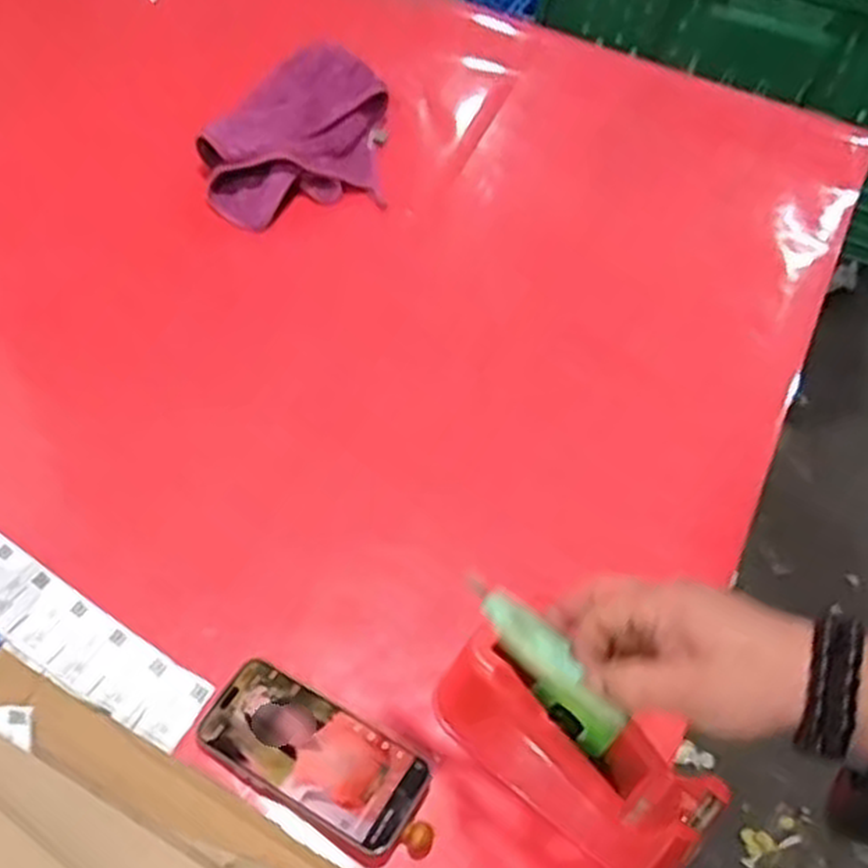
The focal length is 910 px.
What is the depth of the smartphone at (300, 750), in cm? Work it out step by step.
Edge pixels: (216, 696), (432, 846)
True span parallel to the image plane ≈ 18.9 cm
Span in the image = √((432 - 216)² + (846 - 696)²) = 263 px
Distance = focal length × true span / span in the image = 910 × 18.9 / 263 = 65.4 cm
